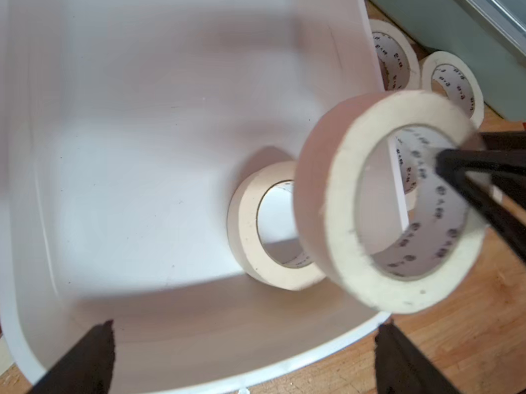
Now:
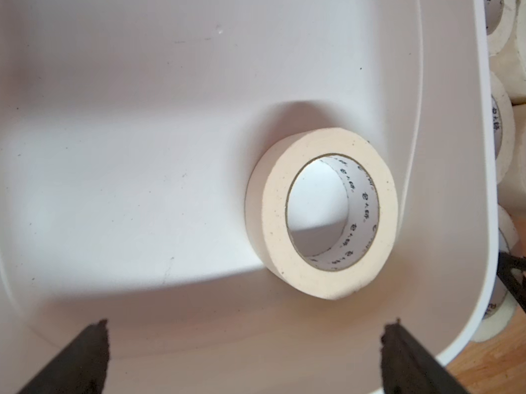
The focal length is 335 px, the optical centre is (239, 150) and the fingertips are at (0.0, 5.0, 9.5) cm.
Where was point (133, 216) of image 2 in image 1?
[143, 234]
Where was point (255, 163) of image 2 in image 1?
[233, 193]
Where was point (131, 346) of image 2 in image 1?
[143, 333]
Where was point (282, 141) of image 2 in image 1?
[250, 176]
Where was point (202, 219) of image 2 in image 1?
[195, 237]
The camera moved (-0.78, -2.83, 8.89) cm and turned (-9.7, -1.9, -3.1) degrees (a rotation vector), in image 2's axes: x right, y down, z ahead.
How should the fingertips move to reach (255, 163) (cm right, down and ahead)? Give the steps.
Match in image 1: (233, 193)
Lens distortion: small, but non-square pixels can throw off triangulation
Depth ≈ 26.5 cm
Right of the camera = (x − centre x) × depth / focal length = (255 − 239) × 26.5 / 335 = 1.3 cm
Down from the camera = (y − centre y) × depth / focal length = (163 − 150) × 26.5 / 335 = 1.0 cm
Offset = (right, down, depth) − fingertips = (1.3, 1.0, 26.5) − (0.0, 5.0, 9.5) = (1.3, -4.0, 17.0) cm
If I closed now, would that point be between the fingertips? no
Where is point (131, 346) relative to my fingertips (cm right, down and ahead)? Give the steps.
Match in image 1: (143, 333)
Lens distortion: small
Without the rotation = (143, 333) rotated by (9.7, 1.9, 3.1) degrees = (154, 259)
Disparity in y = 259 − 346 = -87 px
Pixels from centre = 259 − 150 = 109 px
Depth = (focal length × move down − pixels from centre × move ahead) / disparity = (335 × (-2.83) − 109 × 8.89) / (-87) = (-948.05 − 969.01) / (-87) = -1917.06 / (-87) = 22.0 cm
Right of the camera ≈ -7.1 cm
Down from the camera ≈ 12.0 cm
Offset = (right, down, depth) − fingertips = (-7.1, 12.0, 22.0) − (0.0, 5.0, 9.5) = (-7.1, 7.0, 12.5) cm
If I closed now, would that point be between the fingertips? no
